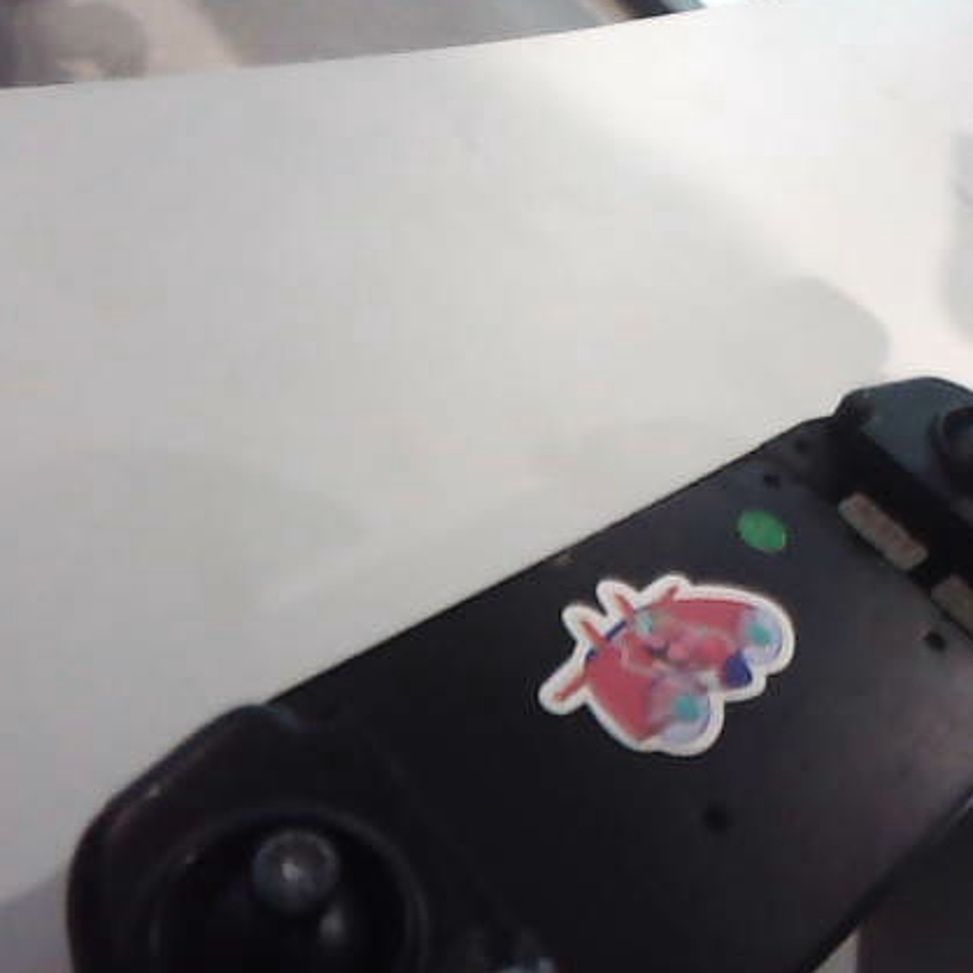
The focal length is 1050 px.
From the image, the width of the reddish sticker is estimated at 35 mm.
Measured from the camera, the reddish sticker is 184 mm away.
